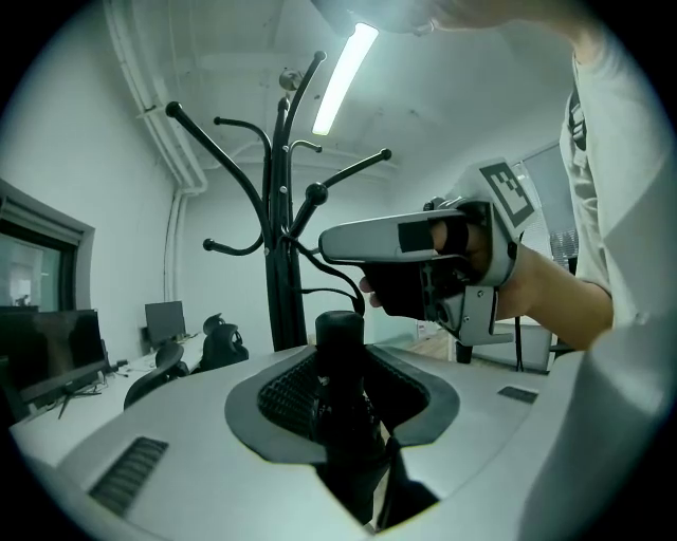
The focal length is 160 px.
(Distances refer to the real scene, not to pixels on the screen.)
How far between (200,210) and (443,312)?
2894 mm

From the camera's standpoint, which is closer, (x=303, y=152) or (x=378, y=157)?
(x=378, y=157)

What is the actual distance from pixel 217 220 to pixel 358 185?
8.401 ft

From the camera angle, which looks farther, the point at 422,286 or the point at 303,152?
the point at 303,152

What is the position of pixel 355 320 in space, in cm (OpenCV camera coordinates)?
(1.0, 3.2, 9.4)

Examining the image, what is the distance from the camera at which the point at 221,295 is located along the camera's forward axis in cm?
190.4

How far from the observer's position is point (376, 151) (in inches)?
103.45

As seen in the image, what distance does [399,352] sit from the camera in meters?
0.081

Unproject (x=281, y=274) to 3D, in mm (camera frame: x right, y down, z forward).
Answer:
(-85, 9, 232)

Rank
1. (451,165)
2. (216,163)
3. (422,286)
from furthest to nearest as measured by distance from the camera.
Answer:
(451,165) → (216,163) → (422,286)

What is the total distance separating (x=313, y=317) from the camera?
238.0cm

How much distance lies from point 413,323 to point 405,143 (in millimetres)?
3623

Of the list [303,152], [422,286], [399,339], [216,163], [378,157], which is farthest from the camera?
[399,339]

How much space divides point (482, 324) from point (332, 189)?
119.22 inches

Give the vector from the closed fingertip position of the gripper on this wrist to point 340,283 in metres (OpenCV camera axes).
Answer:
(0.013, 0.197, 2.496)

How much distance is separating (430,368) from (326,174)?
3.211 metres

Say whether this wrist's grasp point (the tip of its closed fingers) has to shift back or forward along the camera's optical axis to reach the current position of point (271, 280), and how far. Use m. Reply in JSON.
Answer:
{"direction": "forward", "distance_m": 0.118}

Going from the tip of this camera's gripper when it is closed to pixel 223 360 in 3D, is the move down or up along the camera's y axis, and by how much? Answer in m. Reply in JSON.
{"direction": "down", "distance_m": 0.576}

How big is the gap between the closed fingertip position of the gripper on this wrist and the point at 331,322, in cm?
2.9

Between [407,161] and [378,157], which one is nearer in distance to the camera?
[378,157]

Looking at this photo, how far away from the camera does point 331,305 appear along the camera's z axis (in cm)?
251.4

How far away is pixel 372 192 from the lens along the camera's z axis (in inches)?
121.10

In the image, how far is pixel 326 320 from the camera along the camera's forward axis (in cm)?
9.5

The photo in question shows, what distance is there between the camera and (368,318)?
2.762 metres

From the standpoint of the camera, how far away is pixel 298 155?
2354mm

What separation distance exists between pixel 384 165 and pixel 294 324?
3.557 m

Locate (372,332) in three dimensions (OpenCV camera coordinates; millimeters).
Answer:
(621, 1168, 2767)
